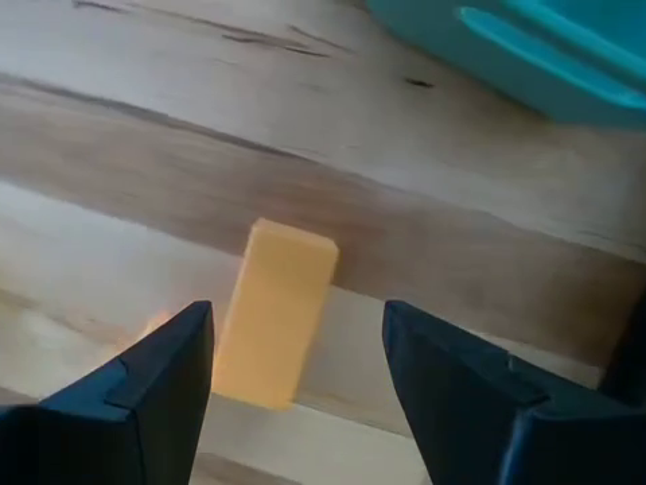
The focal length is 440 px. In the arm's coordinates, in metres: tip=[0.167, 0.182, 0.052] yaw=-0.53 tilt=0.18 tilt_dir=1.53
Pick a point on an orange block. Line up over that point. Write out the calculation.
Orange block: at (291, 256)
Going straight down, the gripper lands at: (304, 276)
Error right in the picture ~ -0.005 m
Error up in the picture ~ 0.006 m
Picture right, in the arm's axes = (cos(yaw), sin(yaw)) = (cos(-0.53), sin(-0.53)) = (0.863, -0.506)
Picture up, in the arm's axes = (-sin(yaw), cos(yaw)) = (0.506, 0.863)
Move = error right * picture right + error up * picture up = -0.005 * (0.863, -0.506) + 0.006 * (0.506, 0.863) = (-0.001, 0.008) m
Goal = tip + move = (0.167, 0.182) + (-0.001, 0.008) = (0.166, 0.190) m
Distance to move = sqrt((-0.001)**2 + 0.008**2) = 0.008 m
Lined up to begin with (within 0.02 m)? 0.008 < 0.02, so yes
